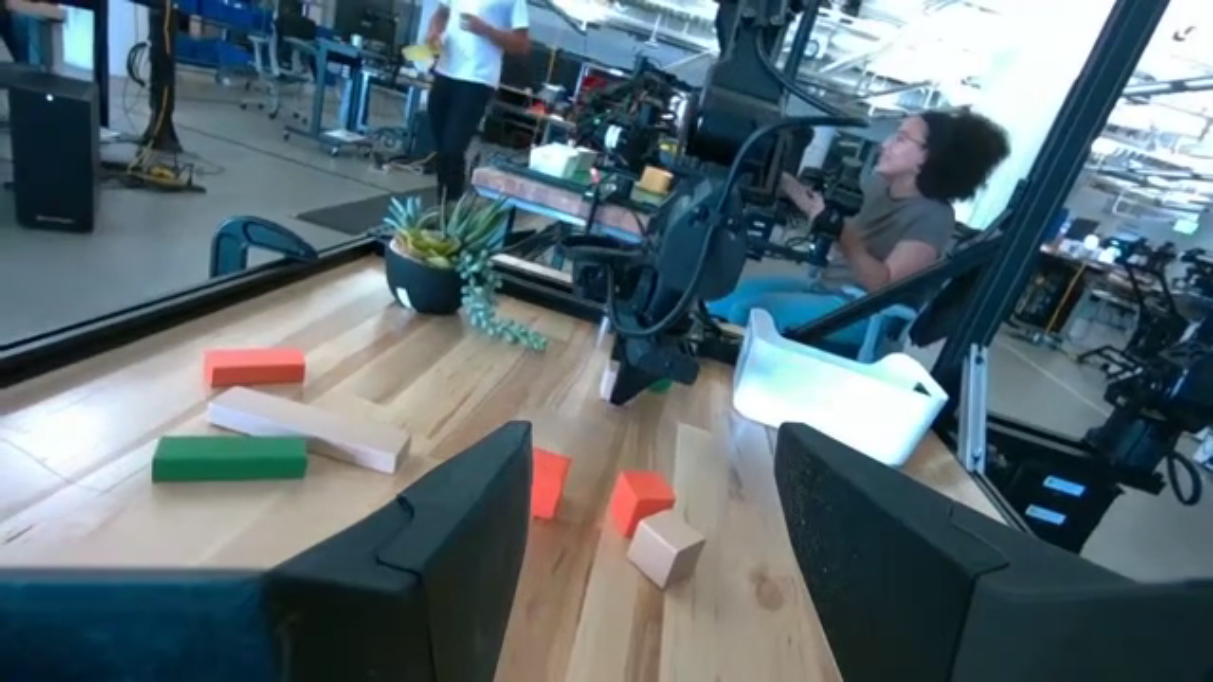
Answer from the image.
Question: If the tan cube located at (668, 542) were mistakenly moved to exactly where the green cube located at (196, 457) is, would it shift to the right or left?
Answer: left

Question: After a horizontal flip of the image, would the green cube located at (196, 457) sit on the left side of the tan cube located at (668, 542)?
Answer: no

